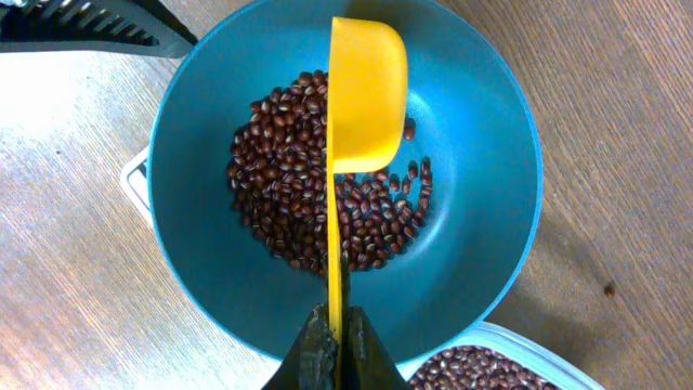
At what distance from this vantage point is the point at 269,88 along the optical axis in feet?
0.691

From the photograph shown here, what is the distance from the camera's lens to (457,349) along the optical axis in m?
0.212

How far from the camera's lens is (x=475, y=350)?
21.4cm

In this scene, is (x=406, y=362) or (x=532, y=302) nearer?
(x=406, y=362)

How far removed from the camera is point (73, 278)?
0.902ft

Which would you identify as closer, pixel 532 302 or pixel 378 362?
pixel 378 362

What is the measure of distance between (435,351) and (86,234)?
0.266 m

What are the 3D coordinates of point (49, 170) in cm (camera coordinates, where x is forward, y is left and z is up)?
(26.3, 22.2, 1.8)

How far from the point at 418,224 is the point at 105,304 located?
0.251 metres

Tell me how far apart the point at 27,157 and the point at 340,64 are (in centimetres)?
27.5

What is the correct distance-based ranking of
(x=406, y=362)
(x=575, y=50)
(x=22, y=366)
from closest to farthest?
(x=406, y=362)
(x=575, y=50)
(x=22, y=366)

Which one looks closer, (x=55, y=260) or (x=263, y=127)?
(x=263, y=127)

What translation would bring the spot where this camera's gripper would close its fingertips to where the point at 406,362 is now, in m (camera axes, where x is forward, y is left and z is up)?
(0.074, -0.031, -0.046)

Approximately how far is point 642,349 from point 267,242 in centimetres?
28.0

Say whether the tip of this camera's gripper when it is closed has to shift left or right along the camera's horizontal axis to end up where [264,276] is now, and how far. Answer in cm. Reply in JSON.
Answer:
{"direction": "left", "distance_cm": 4.5}

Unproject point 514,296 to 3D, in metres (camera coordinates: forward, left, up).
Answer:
(0.254, -0.125, -0.074)

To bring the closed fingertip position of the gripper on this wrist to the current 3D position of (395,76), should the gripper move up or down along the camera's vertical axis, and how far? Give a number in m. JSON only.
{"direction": "up", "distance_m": 0.078}

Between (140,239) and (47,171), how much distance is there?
87mm

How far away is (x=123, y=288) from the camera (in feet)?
0.896

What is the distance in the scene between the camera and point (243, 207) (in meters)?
0.219

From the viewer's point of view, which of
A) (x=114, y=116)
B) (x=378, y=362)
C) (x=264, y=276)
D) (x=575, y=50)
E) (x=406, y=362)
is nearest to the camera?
(x=378, y=362)

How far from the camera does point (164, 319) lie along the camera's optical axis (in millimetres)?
275

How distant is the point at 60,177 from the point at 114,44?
188 mm

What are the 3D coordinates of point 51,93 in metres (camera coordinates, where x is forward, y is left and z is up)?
(0.254, 0.213, 0.074)

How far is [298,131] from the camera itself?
216 millimetres

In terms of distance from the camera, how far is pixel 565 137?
0.236m

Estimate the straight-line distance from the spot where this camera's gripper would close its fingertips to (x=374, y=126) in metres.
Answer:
0.070
